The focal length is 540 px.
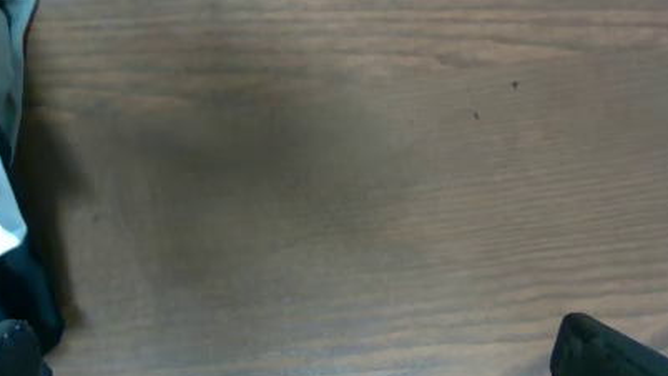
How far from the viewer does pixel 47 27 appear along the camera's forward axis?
0.339 metres

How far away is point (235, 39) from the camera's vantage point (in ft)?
1.163

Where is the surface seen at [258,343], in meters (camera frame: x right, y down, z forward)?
(-0.042, 0.085, 0.301)

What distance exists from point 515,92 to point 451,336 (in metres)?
0.168

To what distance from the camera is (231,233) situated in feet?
1.037

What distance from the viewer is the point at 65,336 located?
0.939 feet

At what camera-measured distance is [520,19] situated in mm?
390

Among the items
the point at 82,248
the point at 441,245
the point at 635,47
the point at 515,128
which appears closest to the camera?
the point at 82,248

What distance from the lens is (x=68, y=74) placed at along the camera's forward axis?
1.085 ft

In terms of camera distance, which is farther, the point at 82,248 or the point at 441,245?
the point at 441,245

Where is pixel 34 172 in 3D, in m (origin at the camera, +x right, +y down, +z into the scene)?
(-0.181, -0.009, 0.309)

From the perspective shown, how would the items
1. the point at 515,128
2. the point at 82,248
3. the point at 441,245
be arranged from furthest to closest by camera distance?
the point at 515,128 → the point at 441,245 → the point at 82,248

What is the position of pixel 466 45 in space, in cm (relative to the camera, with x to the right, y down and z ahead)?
(9.1, -9.9, 37.7)

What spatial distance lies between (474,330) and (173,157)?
20.3cm

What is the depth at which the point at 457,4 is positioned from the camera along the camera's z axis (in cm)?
38.7

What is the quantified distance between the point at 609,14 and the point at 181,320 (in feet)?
1.189

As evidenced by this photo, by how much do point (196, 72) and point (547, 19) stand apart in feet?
0.824

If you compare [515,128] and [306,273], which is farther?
[515,128]

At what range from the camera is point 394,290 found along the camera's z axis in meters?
0.320

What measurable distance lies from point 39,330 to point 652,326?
338mm

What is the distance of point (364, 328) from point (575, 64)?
23.5 centimetres

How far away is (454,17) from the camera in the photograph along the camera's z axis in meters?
0.383
